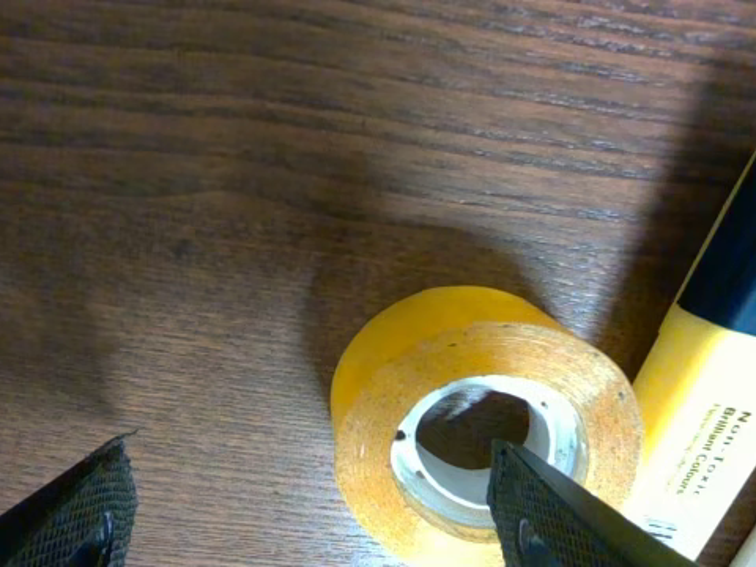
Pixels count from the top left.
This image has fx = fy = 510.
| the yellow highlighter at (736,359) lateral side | Right |
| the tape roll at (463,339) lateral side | Right |
